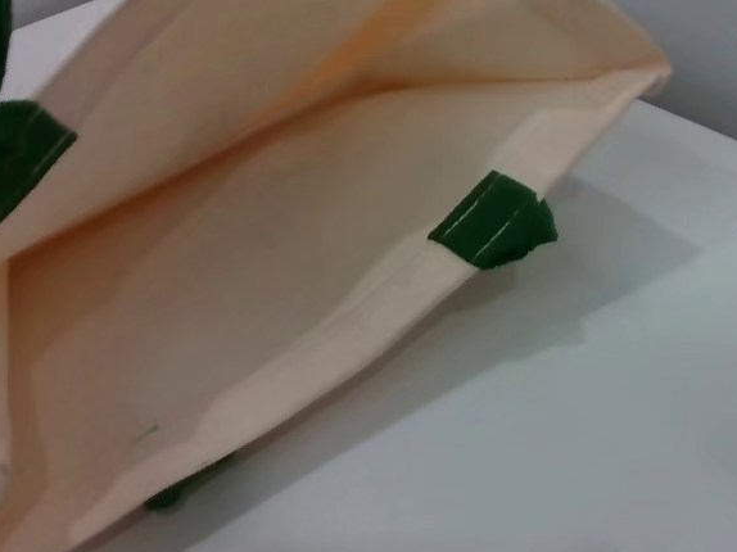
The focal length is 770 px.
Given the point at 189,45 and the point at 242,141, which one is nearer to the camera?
the point at 189,45

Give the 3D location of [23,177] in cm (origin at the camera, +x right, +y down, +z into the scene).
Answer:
(-10.9, -3.1, 25.1)

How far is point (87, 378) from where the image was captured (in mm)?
342

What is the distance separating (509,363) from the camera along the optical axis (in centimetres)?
31.6

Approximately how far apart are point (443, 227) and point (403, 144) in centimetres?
8.5

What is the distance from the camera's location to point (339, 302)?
33.0cm

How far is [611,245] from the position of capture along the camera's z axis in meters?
0.358

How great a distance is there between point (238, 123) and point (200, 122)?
44mm

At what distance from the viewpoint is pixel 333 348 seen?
0.305 m

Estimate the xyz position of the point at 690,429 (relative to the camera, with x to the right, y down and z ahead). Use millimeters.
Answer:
(115, 55, 278)

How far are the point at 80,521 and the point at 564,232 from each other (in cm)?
24.1

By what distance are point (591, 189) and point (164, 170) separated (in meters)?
0.220

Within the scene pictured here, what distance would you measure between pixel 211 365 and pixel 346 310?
61 millimetres

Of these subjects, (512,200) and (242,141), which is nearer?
(512,200)

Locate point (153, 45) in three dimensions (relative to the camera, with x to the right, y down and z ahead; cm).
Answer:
(-7.7, -8.2, 28.1)

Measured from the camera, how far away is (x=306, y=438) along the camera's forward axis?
0.306m

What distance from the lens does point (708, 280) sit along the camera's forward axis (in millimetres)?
331

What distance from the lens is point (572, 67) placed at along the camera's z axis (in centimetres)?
33.5

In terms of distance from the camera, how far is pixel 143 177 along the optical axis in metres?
0.398

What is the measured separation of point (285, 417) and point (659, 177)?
0.754 feet

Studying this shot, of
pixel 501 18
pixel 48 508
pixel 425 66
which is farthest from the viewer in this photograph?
pixel 425 66

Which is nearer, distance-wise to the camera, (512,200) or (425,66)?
(512,200)

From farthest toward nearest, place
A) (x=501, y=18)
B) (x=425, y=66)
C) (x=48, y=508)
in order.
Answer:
(x=425, y=66) → (x=501, y=18) → (x=48, y=508)
